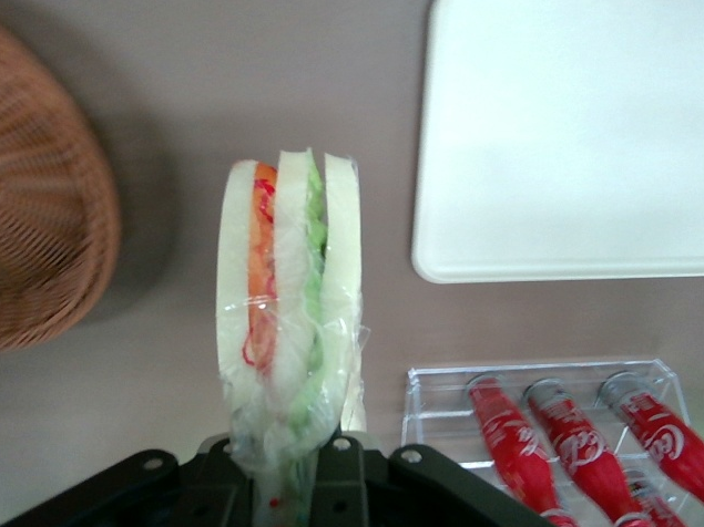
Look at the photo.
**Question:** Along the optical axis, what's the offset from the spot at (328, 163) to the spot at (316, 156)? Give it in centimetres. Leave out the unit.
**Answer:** 21.3

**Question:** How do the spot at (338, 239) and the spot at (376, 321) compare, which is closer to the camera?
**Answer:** spot at (338, 239)

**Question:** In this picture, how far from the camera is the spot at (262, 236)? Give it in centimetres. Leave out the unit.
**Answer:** 14.4

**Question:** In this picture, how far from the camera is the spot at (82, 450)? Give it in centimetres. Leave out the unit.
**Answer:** 52.1

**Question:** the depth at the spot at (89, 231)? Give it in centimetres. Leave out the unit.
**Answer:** 37.2

